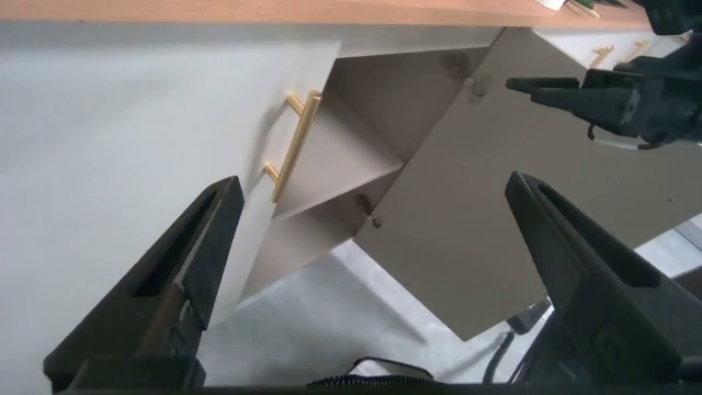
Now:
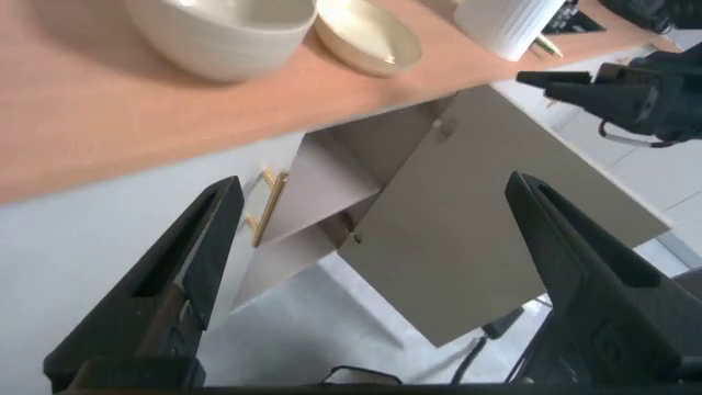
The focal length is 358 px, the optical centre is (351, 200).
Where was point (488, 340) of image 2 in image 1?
[516, 335]
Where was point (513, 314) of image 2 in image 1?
[540, 307]
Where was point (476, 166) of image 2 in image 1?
[513, 127]
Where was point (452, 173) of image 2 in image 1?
[485, 139]
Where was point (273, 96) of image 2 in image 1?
out of view
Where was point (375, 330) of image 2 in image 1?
[395, 324]
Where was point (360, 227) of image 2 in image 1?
[379, 210]
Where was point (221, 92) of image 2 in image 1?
out of view
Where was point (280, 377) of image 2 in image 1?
[295, 375]
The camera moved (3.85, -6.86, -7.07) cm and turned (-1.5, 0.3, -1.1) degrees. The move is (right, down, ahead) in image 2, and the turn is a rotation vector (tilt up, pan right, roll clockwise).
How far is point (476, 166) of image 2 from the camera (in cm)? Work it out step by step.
Same point in image 1: (513, 127)
Lens distortion: small
With the camera's turn undone = (513, 127) rotated by (1.5, -0.3, 1.1) degrees = (513, 120)
Shift in y = 120 - 166 = -46 px
Pixels from centre = 120 - 200 = -80 px
Depth = (focal length × move down - pixels from centre × move ahead) / shift = (358 × (-6.86) - (-80) × (-7.07)) / (-46) = (-2455.88 - 565.6) / (-46) = -3021.48 / (-46) = 65.7 cm
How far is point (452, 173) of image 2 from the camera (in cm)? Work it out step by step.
Same point in image 1: (485, 139)
Lens distortion: small
With the camera's turn undone = (485, 139) rotated by (1.5, -0.3, 1.1) degrees = (485, 132)
Shift in y = 132 - 173 = -41 px
Pixels from centre = 132 - 200 = -68 px
Depth = (focal length × move down - pixels from centre × move ahead) / shift = (358 × (-6.86) - (-68) × (-7.07)) / (-41) = (-2455.88 - 480.76) / (-41) = -2936.64 / (-41) = 71.6 cm
